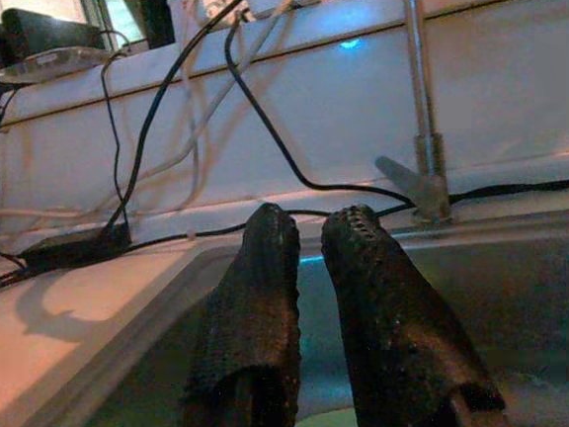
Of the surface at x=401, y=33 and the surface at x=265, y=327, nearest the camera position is the surface at x=265, y=327.
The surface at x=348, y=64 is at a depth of 16.2 inches.
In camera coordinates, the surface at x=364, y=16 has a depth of 15.1 inches.
